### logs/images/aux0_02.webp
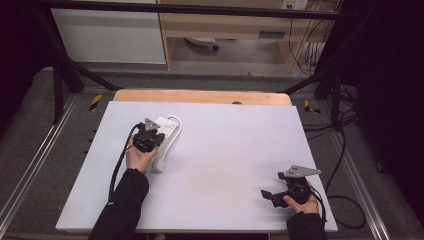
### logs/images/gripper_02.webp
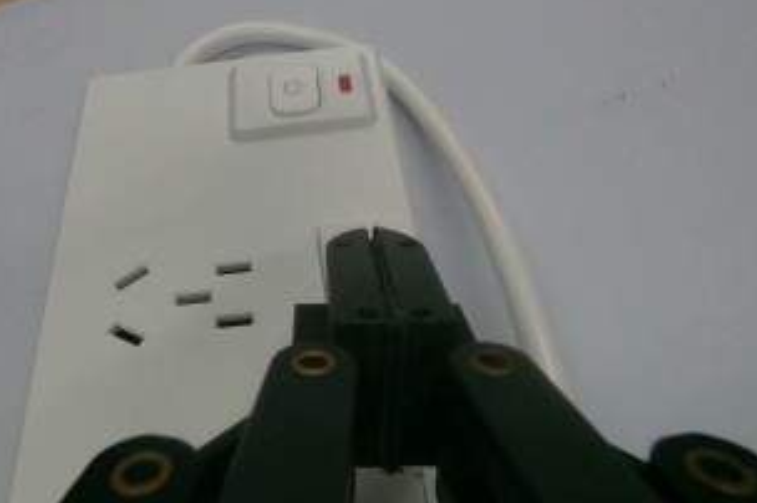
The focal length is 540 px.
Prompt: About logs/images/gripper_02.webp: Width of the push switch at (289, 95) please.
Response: 1.3cm.

